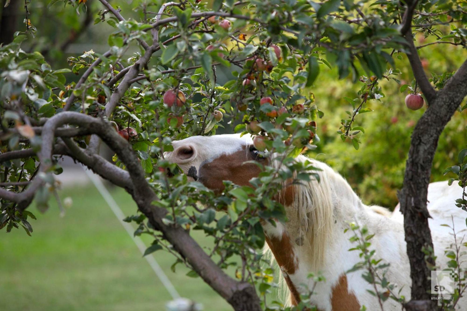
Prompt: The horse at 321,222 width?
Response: Just about 1.7 feet.

